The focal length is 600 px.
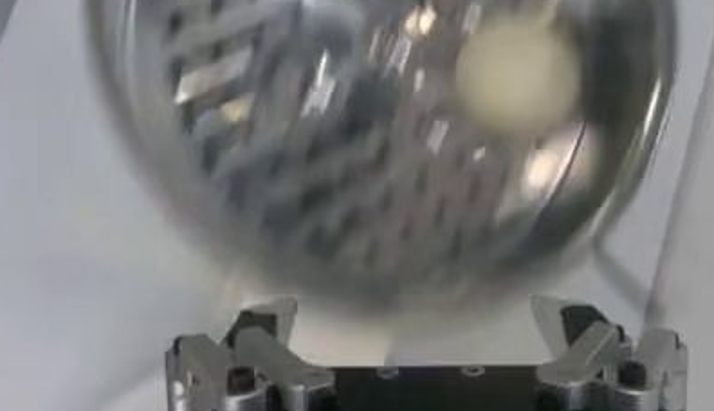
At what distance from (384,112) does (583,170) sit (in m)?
0.12

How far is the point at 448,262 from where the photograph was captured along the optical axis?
346 millimetres

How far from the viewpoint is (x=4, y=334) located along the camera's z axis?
1.465 feet

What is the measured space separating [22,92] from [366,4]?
0.28 metres

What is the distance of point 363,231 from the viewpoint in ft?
1.15

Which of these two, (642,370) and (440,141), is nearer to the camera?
(642,370)

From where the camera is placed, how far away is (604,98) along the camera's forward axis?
335mm

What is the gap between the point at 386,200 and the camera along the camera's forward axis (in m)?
0.35

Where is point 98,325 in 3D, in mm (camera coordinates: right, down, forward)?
(-193, 89, 458)

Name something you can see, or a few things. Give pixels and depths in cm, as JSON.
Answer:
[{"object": "steamer", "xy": [170, 173], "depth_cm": 31.8}]

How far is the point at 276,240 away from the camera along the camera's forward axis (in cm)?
33.8

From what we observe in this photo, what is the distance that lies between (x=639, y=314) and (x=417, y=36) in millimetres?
358

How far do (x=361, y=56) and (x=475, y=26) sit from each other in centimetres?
7.2

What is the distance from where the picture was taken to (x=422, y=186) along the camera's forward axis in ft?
1.17

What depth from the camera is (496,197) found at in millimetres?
360

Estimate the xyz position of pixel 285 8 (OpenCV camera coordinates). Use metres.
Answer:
(-0.041, -0.114, 0.338)

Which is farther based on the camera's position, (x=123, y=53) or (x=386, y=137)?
(x=386, y=137)

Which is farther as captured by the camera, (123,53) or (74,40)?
(74,40)
